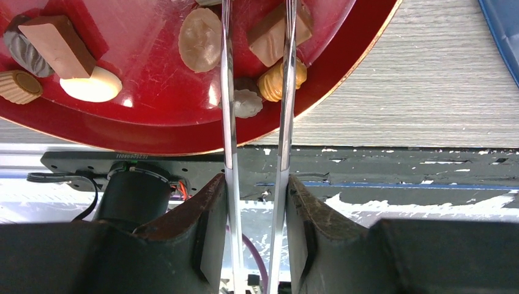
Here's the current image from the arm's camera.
Would tapping the red plate located at <161, 119> from the right move it closer to the middle of the image?
Answer: no
Which direction, left or right, would a camera pan that heads toward the red plate located at <161, 119>?
Answer: left
